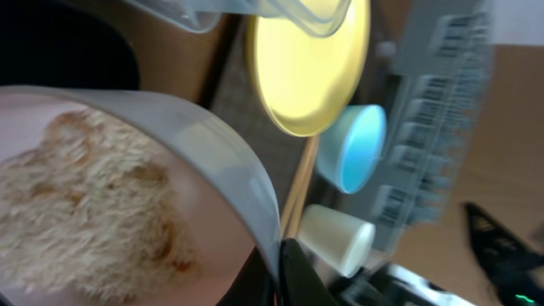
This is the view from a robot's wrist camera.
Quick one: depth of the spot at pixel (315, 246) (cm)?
36.4 centimetres
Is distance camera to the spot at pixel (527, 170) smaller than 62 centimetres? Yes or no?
no
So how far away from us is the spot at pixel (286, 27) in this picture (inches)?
10.0 inches
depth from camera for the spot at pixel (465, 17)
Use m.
0.415 metres
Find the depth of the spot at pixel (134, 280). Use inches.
5.5 inches
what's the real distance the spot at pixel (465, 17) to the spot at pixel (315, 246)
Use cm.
41.0 centimetres
